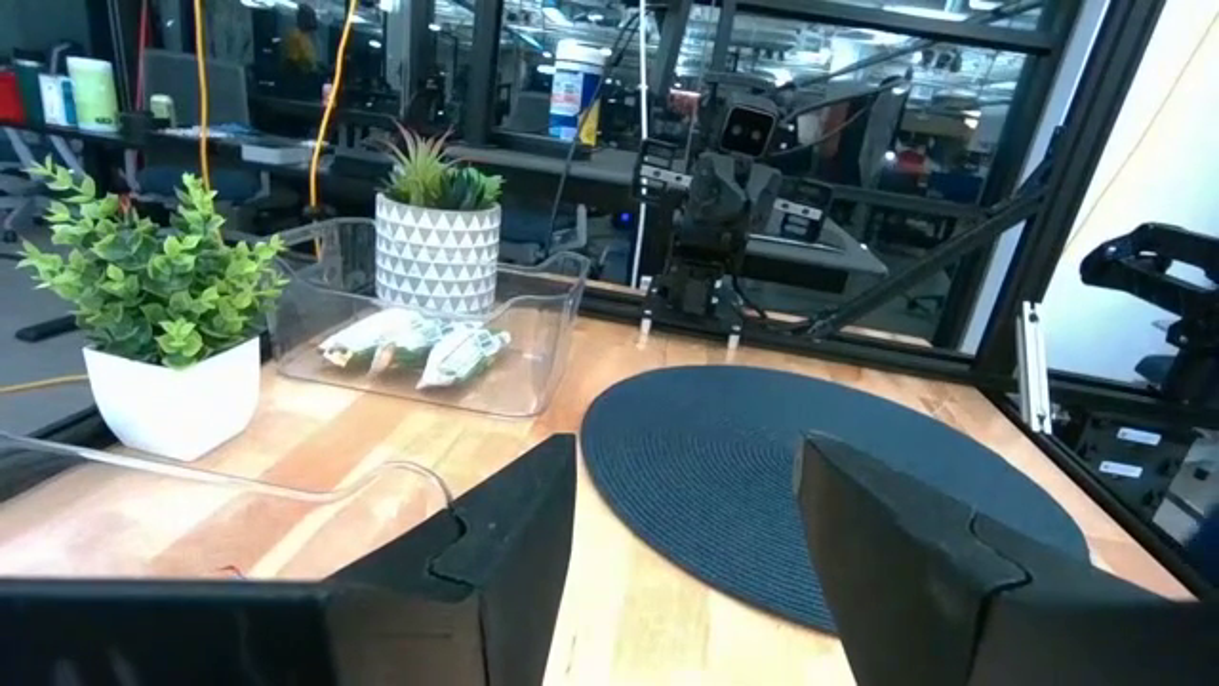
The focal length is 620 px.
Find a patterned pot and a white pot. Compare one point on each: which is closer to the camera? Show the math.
Patterned pot: pixel (439, 244), depth ≈ 64.1 cm
White pot: pixel (176, 410), depth ≈ 36.7 cm
Comparison: 36.7 < 64.1
Closer: white pot
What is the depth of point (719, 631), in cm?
32.5
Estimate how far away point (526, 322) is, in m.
0.484
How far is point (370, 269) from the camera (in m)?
0.680
